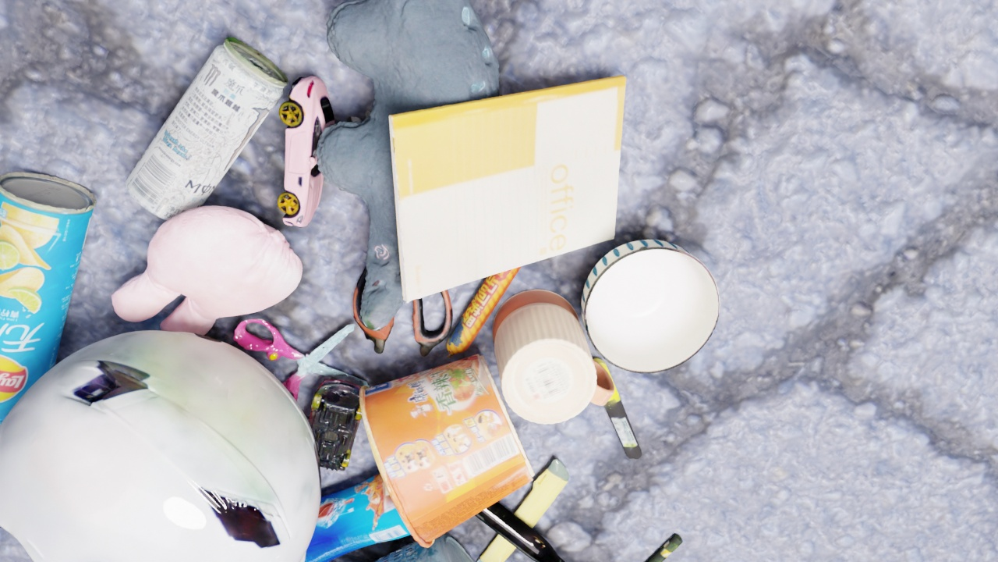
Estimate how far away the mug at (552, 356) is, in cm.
62.6
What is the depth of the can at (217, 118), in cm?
56.7
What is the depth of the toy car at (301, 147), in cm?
57.9
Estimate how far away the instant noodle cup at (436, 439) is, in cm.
63.2
